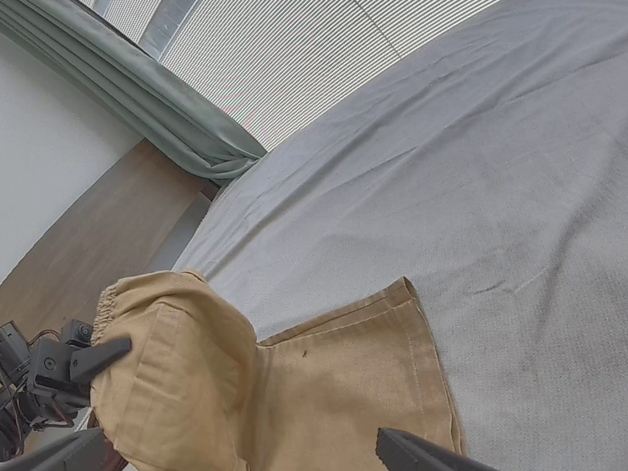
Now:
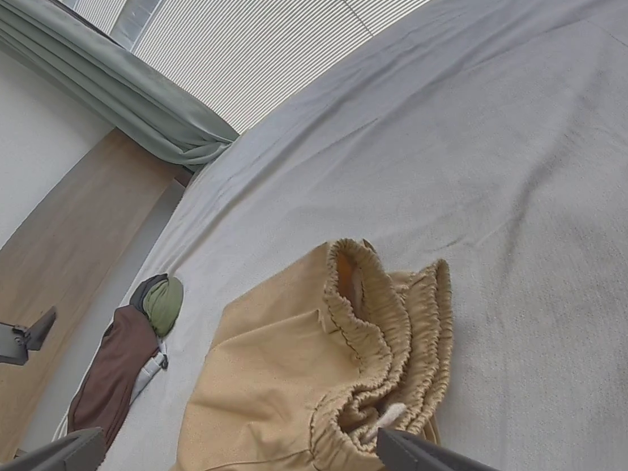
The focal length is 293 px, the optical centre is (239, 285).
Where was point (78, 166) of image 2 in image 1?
[107, 174]
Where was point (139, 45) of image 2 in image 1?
[166, 56]
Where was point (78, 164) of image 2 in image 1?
[107, 173]
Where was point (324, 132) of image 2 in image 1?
[358, 157]
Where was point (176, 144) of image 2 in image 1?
[204, 157]
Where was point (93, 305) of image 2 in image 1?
hidden
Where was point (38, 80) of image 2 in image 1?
[69, 87]
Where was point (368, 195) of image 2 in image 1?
[406, 229]
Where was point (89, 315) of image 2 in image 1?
hidden
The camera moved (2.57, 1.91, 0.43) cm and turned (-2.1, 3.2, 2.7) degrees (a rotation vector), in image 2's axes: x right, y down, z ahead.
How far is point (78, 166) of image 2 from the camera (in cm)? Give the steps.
Match in image 1: (107, 174)
Lens distortion: too large to triangulate
Depth ≈ 113.1 cm
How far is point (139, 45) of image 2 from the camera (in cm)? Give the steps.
Match in image 1: (166, 56)
Lens distortion: too large to triangulate
Depth ≈ 104.3 cm
